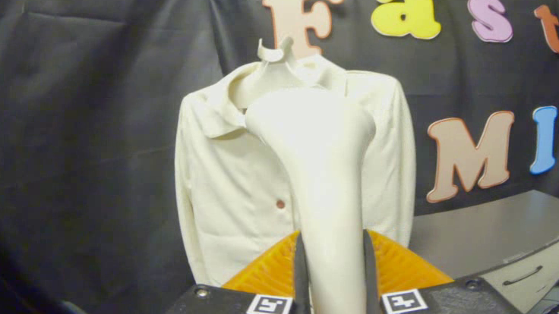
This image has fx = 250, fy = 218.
range to the hanging shirt at (225, 177): 395 mm
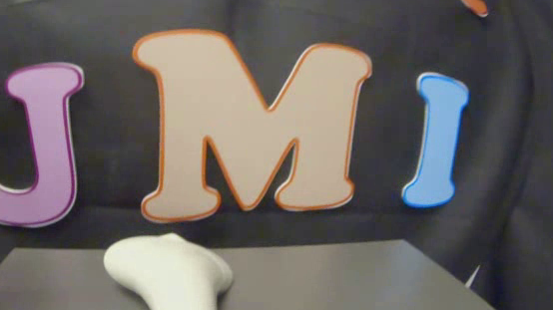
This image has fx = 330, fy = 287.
range to the grey table at (363, 304): 275 mm
